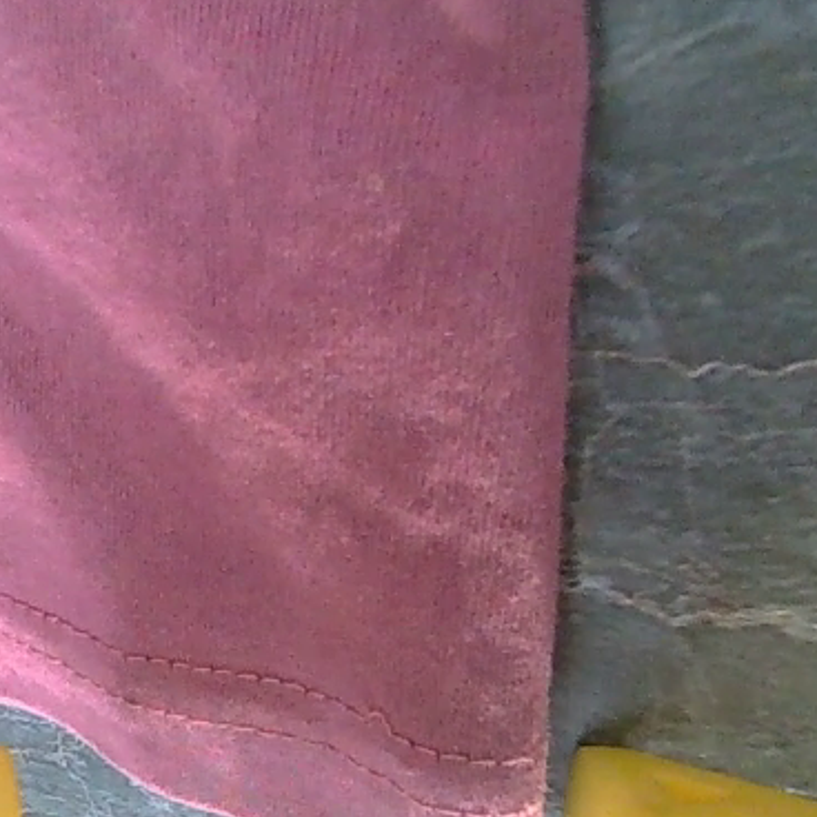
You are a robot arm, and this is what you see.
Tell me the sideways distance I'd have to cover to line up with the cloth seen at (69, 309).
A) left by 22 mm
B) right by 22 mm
A
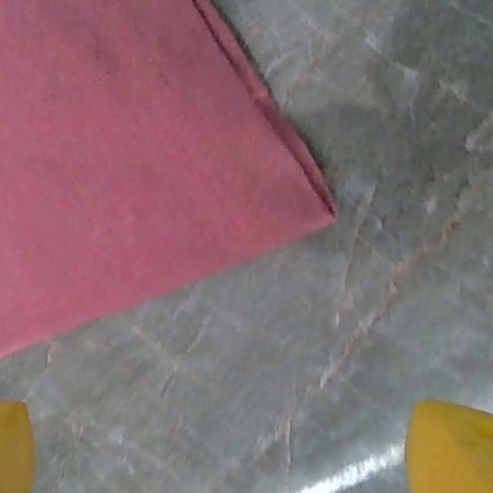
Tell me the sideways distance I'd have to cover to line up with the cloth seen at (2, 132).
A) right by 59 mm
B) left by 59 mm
B
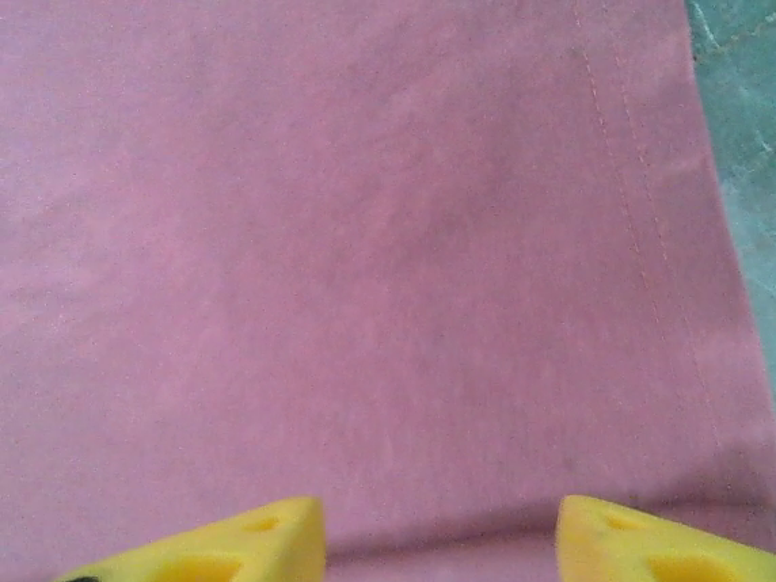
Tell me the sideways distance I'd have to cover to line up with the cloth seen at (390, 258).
Left by 14 mm
